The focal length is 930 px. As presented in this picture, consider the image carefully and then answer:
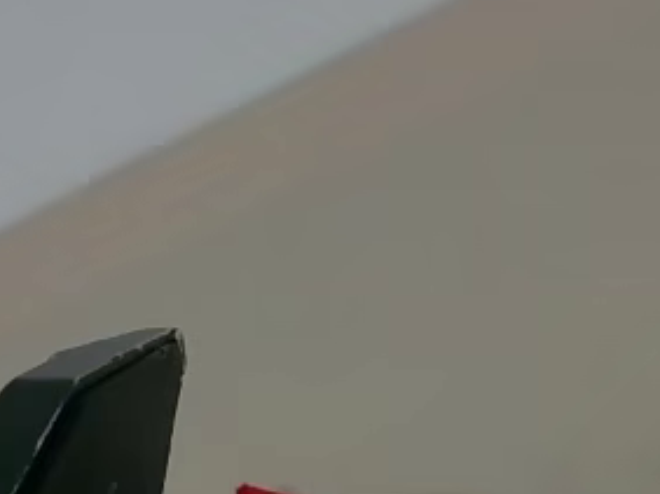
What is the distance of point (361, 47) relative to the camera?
0.59 meters

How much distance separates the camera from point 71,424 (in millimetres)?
73

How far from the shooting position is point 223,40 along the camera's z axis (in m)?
0.63

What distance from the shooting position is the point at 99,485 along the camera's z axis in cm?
7.8

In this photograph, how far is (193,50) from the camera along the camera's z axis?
626 mm

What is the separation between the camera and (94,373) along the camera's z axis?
8.1cm

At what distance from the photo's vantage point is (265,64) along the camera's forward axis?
2.093ft
